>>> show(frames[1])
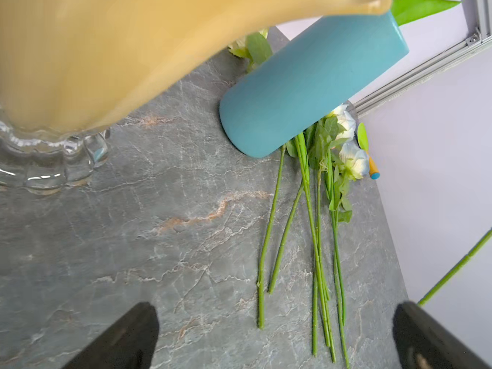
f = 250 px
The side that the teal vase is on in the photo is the right.
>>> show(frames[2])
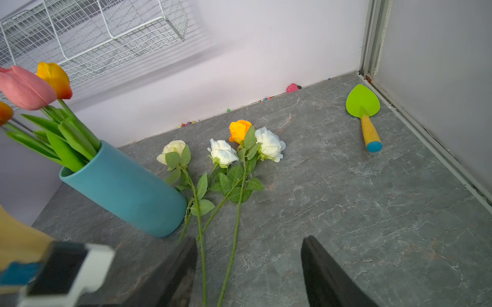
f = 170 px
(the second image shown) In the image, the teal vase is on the left.
